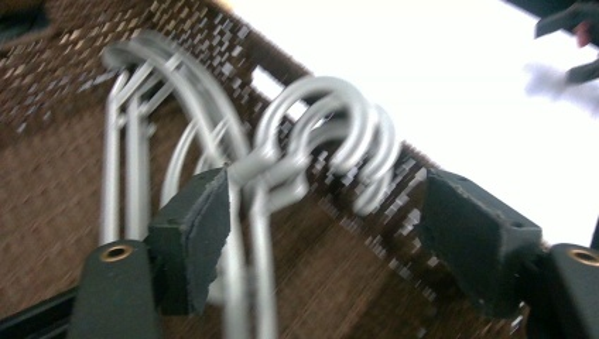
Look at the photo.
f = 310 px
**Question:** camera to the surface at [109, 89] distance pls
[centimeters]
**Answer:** It's roughly 30.4 cm from the lens.

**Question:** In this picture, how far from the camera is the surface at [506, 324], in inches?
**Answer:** 6.3 in.

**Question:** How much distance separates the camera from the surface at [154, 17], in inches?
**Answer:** Estimated at 11.7 in.

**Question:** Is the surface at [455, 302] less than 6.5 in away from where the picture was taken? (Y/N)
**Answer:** N.

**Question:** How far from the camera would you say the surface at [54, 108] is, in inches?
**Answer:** It's 11.1 in away.

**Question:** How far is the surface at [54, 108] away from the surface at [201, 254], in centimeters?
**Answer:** Somewhere around 29.9 cm.

